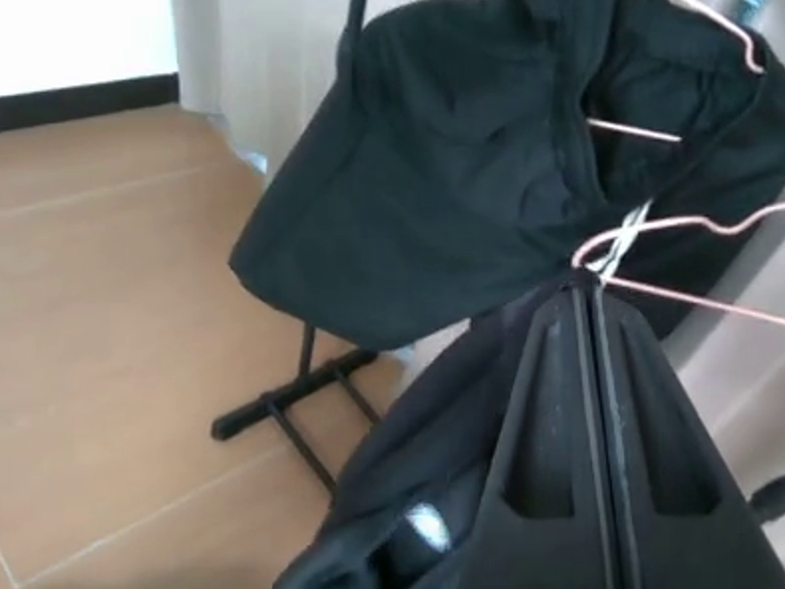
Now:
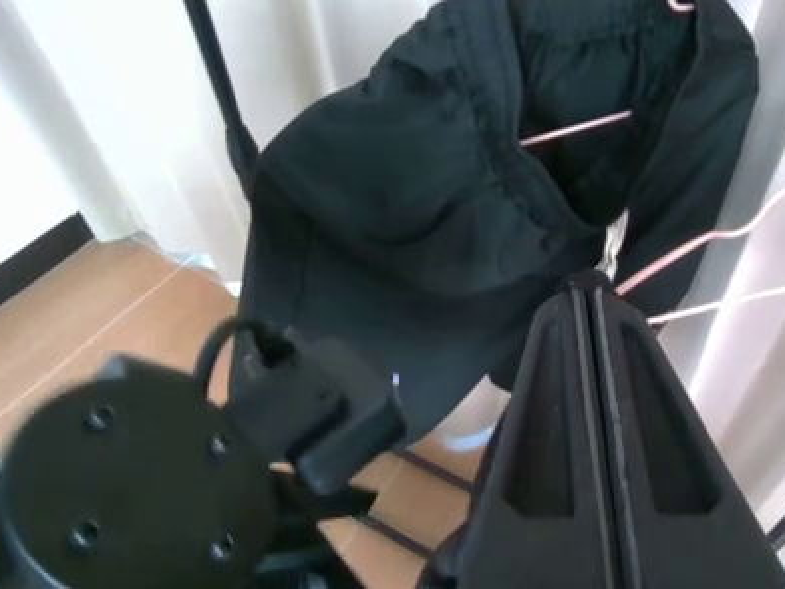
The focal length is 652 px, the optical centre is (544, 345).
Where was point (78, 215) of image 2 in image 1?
[174, 76]
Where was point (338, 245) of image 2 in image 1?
[400, 125]
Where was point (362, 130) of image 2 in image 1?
[463, 37]
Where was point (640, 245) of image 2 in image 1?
[642, 262]
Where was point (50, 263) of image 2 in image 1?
[127, 105]
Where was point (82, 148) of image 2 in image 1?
[207, 19]
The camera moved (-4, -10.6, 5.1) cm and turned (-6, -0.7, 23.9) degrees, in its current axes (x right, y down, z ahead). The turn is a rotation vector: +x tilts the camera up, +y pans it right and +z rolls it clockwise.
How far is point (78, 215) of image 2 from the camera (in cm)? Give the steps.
Match in image 1: (174, 76)
Lens distortion: too large to triangulate
Depth by eye ~ 167.6 cm
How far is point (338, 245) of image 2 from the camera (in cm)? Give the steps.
Match in image 1: (400, 125)
Lens distortion: small
Corrected for the turn = (400, 125) rotated by (6, 0.7, -23.9) degrees = (310, 129)
Parallax in y = 129 - 245 = -116 px
Pixels from centre = 129 - 345 = -216 px
Depth = (focal length * move down - pixels from centre * move ahead) / parallax = (652 * (-10.6) - (-216) * 5.1) / (-116) = (-6911.2 - (-1101.6)) / (-116) = -5809.6 / (-116) = 50.1 cm
